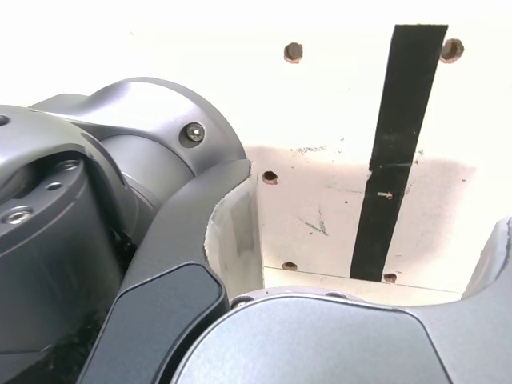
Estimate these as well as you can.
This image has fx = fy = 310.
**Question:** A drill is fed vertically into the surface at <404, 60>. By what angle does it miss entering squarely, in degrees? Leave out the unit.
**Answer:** 1

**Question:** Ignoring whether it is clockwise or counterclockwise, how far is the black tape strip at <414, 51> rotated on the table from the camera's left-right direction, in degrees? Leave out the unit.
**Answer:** 88

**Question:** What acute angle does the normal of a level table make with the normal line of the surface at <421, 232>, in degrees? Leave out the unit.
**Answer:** 0

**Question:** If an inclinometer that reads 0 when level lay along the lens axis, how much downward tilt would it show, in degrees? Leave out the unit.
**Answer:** 54

